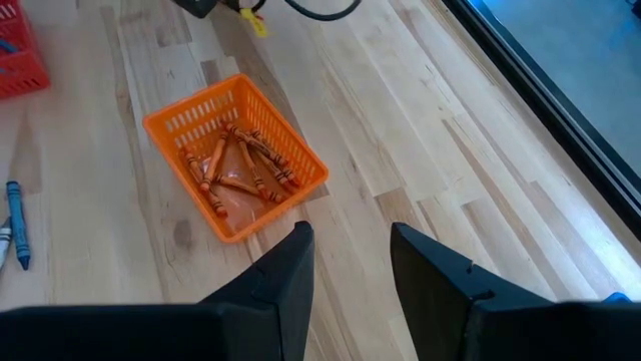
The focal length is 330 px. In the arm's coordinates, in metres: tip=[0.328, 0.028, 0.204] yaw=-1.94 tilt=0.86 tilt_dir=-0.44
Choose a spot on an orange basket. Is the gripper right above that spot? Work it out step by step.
Orange basket: pixel (187, 124)
Spot straight below the gripper: (319, 312)
Error right in the picture ≈ -0.142 m
Error up in the picture ≈ 0.177 m
Picture right, in the arm's axes = (cos(yaw), sin(yaw)) = (cos(-1.94), sin(-1.94)) = (-0.361, -0.933)
Picture up, in the arm's axes = (-sin(yaw), cos(yaw)) = (0.933, -0.361)
Move = error right × picture right + error up × picture up = -0.142 × (-0.361, -0.933) + 0.177 × (0.933, -0.361) = (0.216, 0.069) m
New position = tip + move = (0.328, 0.028) + (0.216, 0.069) = (0.544, 0.097) m
Length of the move = √(0.216² + 0.069²) = 0.227 m
Lined up (within 0.02 m)? 0.227 ≥ 0.02, so no
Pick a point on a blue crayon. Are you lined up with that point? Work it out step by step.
Blue crayon: pixel (18, 230)
Spot straight below the gripper: (319, 312)
Error right in the picture ≈ -0.277 m
Error up in the picture ≈ 0.063 m
Picture right, in the arm's axes = (cos(yaw), sin(yaw)) = (cos(-1.94), sin(-1.94)) = (-0.361, -0.933)
Picture up, in the arm's axes = (-sin(yaw), cos(yaw)) = (0.933, -0.361)
Move = error right × picture right + error up × picture up = -0.277 × (-0.361, -0.933) + 0.063 × (0.933, -0.361) = (0.159, 0.236) m
New position = tip + move = (0.328, 0.028) + (0.159, 0.236) = (0.487, 0.264) m
Length of the move = √(0.159² + 0.236²) = 0.285 m
Lined up (within 0.02 m)? 0.285 ≥ 0.02, so no
